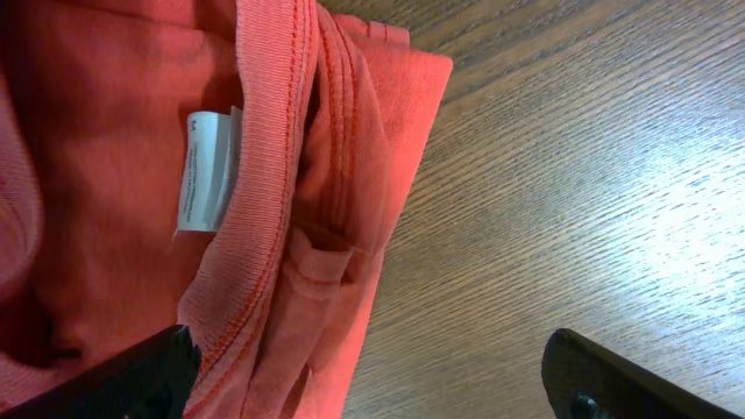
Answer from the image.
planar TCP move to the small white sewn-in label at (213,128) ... 0.043 m left; 0.048 m up
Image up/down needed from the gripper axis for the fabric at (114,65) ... up
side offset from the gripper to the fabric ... 0.074 m left
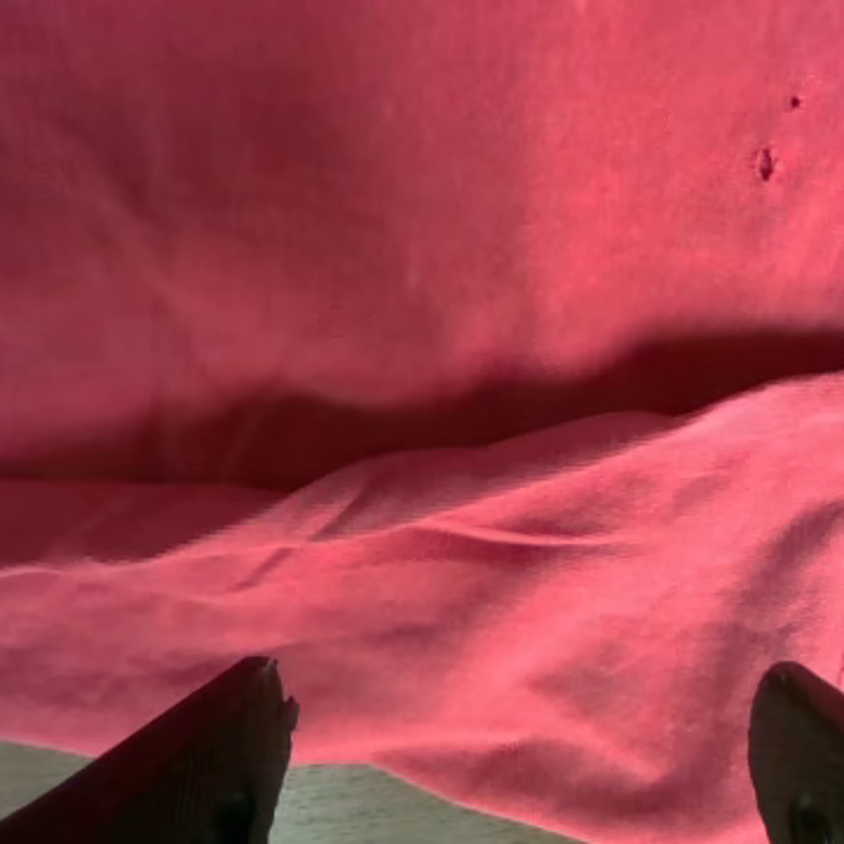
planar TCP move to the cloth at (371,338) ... 0.031 m left; 0.020 m up
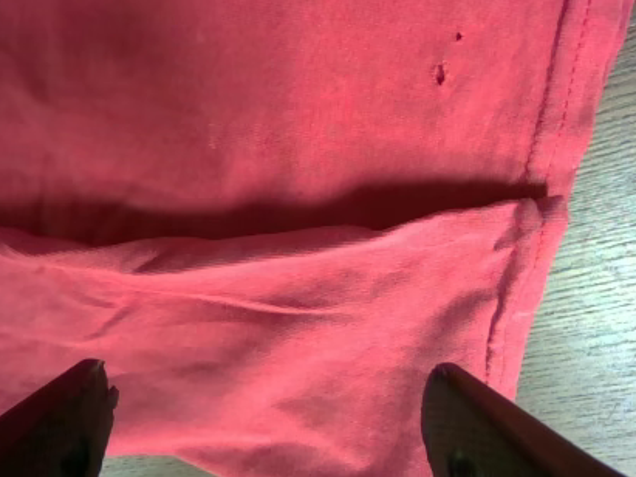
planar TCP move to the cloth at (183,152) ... 0.027 m left; 0.019 m up
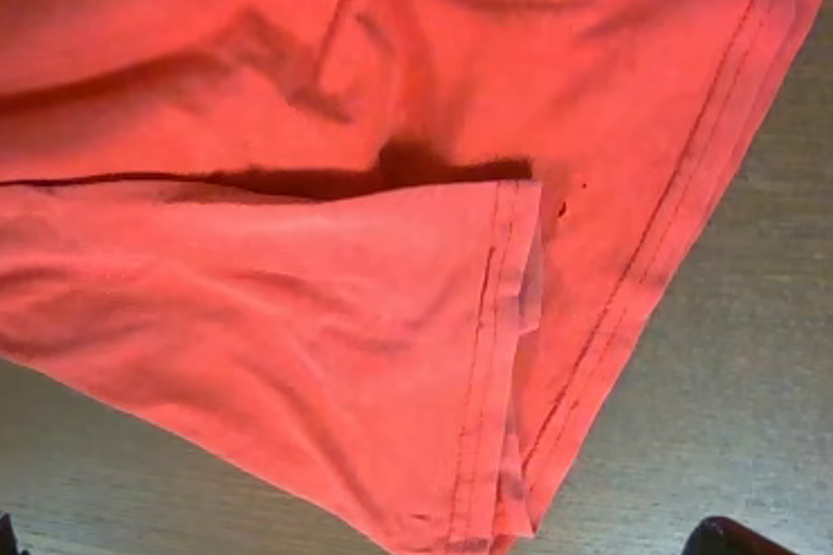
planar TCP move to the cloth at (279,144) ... 0.027 m left; 0.008 m up
